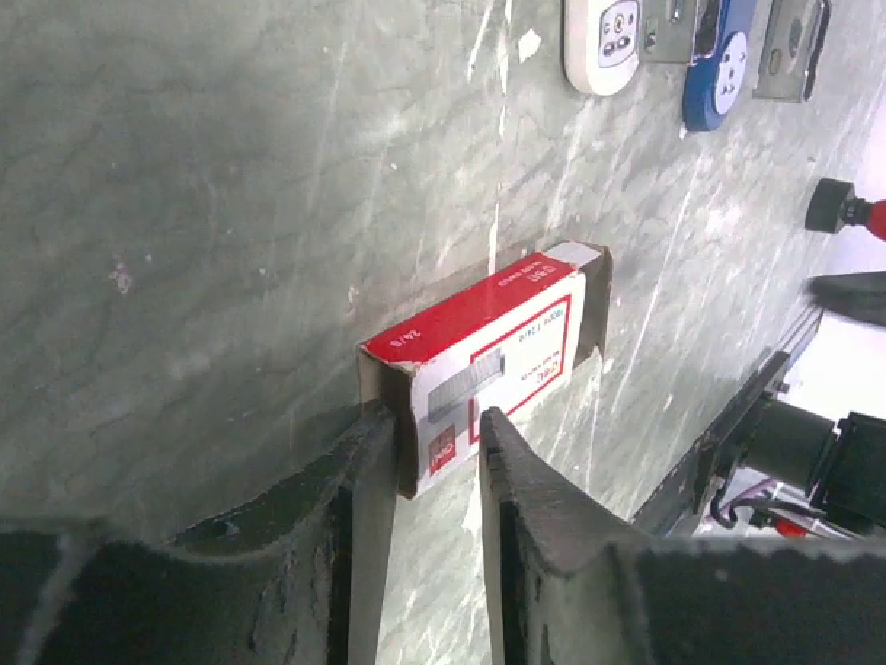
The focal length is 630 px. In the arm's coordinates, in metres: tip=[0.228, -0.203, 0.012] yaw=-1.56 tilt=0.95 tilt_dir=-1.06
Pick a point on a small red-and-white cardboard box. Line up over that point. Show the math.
Small red-and-white cardboard box: pixel (488, 351)
Spot straight below the gripper: (436, 415)
Offset right in the picture ≈ 0.013 m
Offset up in the picture ≈ 0.013 m
Picture right, in the arm's axes = (cos(yaw), sin(yaw)) = (cos(-1.56), sin(-1.56)) = (0.011, -1.000)
Picture up, in the arm's axes = (-sin(yaw), cos(yaw)) = (1.000, 0.011)
Move = offset right · picture right + offset up · picture up = 0.013 · (0.011, -1.000) + 0.013 · (1.000, 0.011) = (0.013, -0.013) m
Goal = tip + move = (0.228, -0.203) + (0.013, -0.013) = (0.241, -0.216) m
Distance to move = √(0.013² + (-0.013)²) = 0.018 m
Lined up before moving (within 0.02 m)? 0.018 < 0.02, so yes
